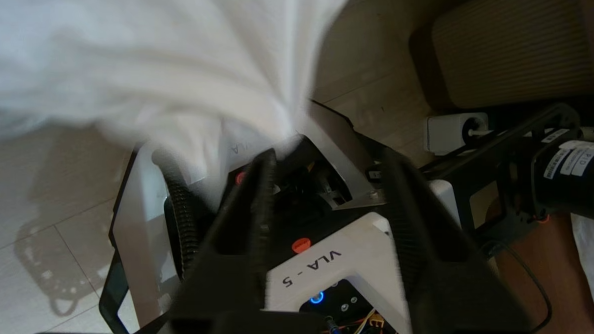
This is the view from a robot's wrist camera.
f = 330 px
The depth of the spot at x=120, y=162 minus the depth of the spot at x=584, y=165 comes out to 35 centimeters.
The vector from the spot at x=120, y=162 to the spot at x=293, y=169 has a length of 39 centimeters.
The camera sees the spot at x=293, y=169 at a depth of 56 centimeters.
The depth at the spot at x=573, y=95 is 55 centimeters.
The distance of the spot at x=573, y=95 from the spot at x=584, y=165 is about 30 centimeters.
